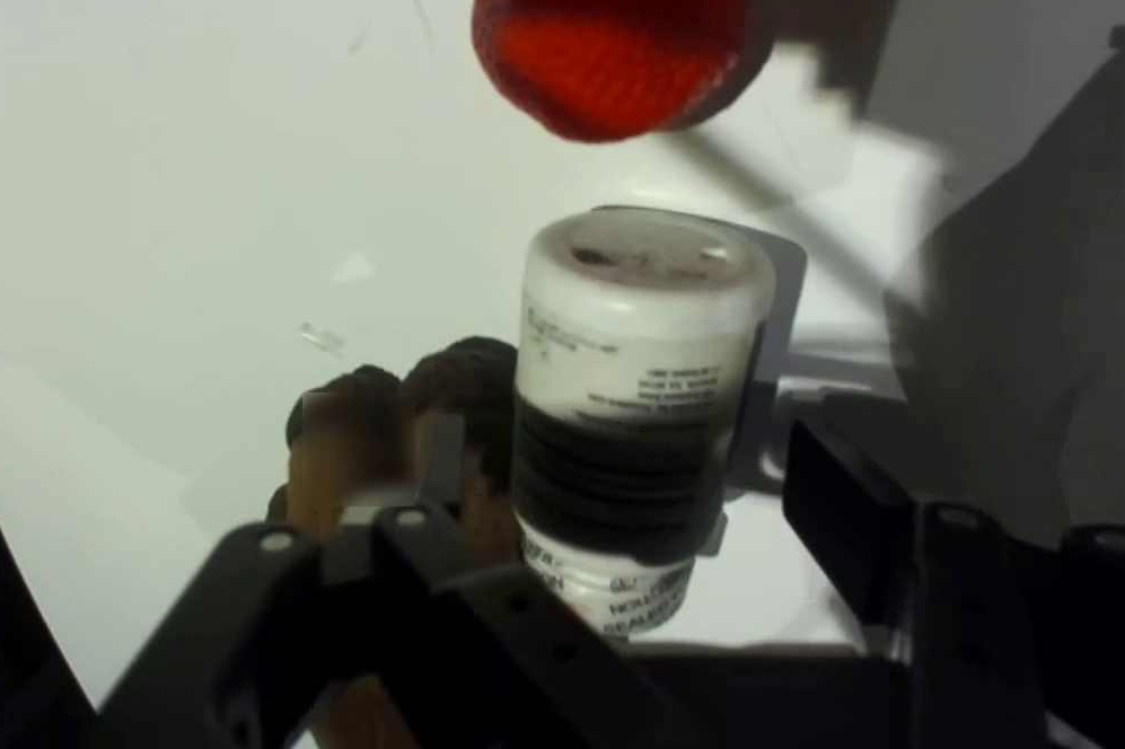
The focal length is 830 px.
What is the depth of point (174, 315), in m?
0.25
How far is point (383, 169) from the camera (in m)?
0.20
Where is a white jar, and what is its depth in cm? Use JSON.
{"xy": [632, 366], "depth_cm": 14.0}
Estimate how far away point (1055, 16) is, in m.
0.13
